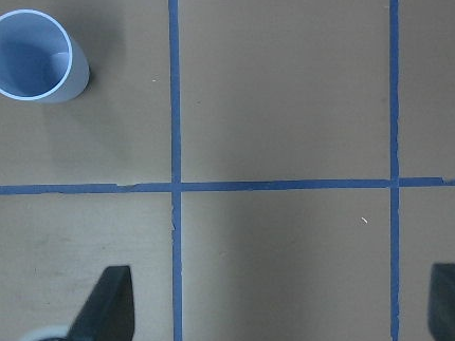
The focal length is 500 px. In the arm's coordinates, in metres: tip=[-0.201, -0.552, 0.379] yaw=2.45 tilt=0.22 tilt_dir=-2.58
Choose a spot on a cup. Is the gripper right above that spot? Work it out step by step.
Cup: pixel (32, 62)
Going straight down, the gripper lands at: (239, 194)
Offset right in the picture ≈ -0.212 m
Offset up in the picture ≈ 0.141 m
Picture right, in the arm's axes = (cos(yaw), sin(yaw)) = (cos(2.45), sin(2.45)) = (-0.770, 0.638)
Picture up, in the arm's axes = (-sin(yaw), cos(yaw)) = (-0.638, -0.770)
Move = offset right * picture right + offset up * picture up = -0.212 * (-0.770, 0.638) + 0.141 * (-0.638, -0.770) = (0.073, -0.244) m
Goal = tip + move = (-0.201, -0.552) + (0.073, -0.244) = (-0.128, -0.796) m
Length of the move = sqrt(0.073^2 + (-0.244)^2) = 0.255 m
Lined up (within 0.02 m)? 0.255 >= 0.02, so no
